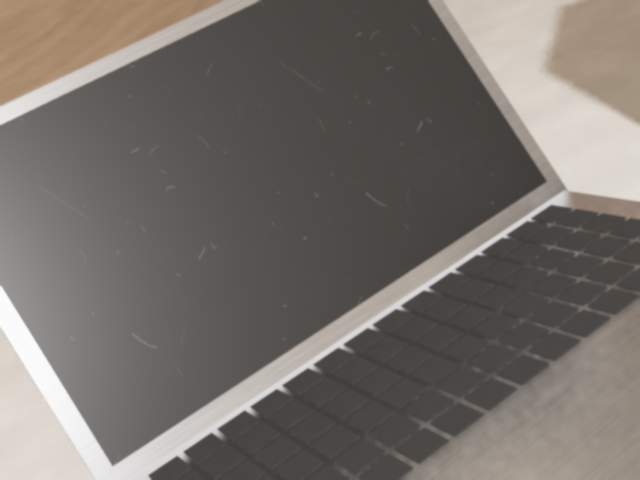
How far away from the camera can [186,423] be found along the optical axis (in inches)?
18.50

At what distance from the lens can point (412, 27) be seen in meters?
0.564

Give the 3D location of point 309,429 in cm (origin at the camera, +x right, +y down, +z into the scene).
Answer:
(-0.5, 8.3, 43.8)

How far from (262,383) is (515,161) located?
0.195m

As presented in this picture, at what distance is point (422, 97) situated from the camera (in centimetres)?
55.4

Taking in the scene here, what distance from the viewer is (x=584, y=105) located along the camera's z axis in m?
0.715

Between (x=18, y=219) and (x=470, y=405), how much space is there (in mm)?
226

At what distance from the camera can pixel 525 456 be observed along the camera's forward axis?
37.0 cm

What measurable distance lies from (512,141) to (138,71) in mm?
211

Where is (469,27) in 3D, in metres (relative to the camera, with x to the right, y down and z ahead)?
(0.157, -0.223, 1.048)

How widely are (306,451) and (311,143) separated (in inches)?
6.86

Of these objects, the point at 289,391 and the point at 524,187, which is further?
the point at 524,187

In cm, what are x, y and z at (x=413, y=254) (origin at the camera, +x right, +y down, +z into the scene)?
(4.9, 0.8, 52.8)

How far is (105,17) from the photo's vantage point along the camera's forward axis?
998 mm

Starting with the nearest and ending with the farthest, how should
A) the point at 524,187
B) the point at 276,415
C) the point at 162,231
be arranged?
the point at 276,415 → the point at 162,231 → the point at 524,187

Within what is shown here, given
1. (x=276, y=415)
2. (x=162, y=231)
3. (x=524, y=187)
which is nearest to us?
(x=276, y=415)

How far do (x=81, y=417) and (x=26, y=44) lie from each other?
1.703ft

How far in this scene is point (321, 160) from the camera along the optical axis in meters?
0.525

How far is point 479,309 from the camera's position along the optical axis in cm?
47.8

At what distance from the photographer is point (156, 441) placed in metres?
0.464

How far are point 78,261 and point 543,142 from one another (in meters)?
0.346
